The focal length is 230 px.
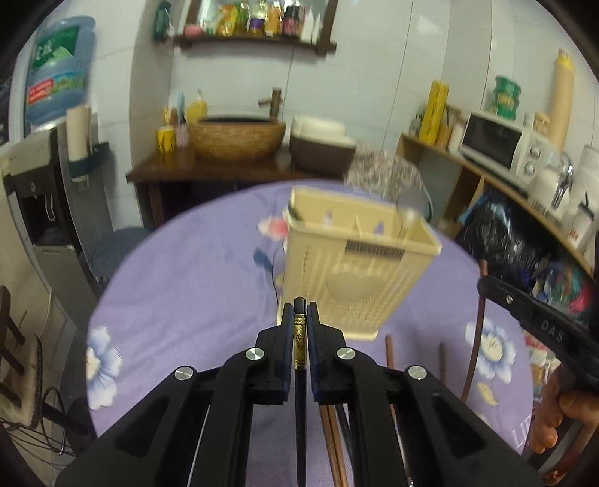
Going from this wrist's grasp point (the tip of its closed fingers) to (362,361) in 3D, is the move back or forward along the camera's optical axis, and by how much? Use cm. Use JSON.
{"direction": "back", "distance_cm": 5.9}

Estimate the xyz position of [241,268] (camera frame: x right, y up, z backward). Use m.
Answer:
(-0.089, -0.026, -0.341)

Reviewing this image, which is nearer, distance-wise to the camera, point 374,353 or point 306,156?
point 374,353

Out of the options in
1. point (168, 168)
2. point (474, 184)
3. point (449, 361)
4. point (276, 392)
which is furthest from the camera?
point (474, 184)

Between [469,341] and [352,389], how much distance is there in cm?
36.0

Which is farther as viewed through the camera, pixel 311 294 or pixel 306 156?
pixel 306 156

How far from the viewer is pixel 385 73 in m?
0.899

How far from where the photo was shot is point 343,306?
236mm

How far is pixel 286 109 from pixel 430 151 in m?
0.874

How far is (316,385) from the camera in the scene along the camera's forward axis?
6.6 centimetres

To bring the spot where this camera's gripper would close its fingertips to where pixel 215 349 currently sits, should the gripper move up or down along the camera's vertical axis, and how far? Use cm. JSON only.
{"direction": "down", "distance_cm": 7.7}

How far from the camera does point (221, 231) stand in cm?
40.4

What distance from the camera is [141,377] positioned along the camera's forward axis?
0.585 feet

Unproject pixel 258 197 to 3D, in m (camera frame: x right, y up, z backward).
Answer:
(-0.094, 0.122, -0.508)

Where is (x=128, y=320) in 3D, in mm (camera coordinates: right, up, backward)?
(-222, -89, -227)

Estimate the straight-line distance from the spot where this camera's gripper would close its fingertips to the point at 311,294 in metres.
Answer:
0.096

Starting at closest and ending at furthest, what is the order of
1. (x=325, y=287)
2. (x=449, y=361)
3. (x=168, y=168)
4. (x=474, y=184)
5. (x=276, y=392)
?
(x=276, y=392)
(x=325, y=287)
(x=449, y=361)
(x=168, y=168)
(x=474, y=184)

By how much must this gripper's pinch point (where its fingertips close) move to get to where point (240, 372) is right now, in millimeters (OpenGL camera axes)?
(-19, -6, 63)

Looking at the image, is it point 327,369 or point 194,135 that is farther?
point 194,135

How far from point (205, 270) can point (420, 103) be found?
1.429 metres

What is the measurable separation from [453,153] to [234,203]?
0.963 meters

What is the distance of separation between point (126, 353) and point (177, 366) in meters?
0.070

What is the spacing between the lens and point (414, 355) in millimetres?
260

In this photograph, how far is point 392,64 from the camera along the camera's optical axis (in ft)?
2.824

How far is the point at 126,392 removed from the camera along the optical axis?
0.516 ft

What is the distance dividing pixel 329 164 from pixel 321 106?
528mm

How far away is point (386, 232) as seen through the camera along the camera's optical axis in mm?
248
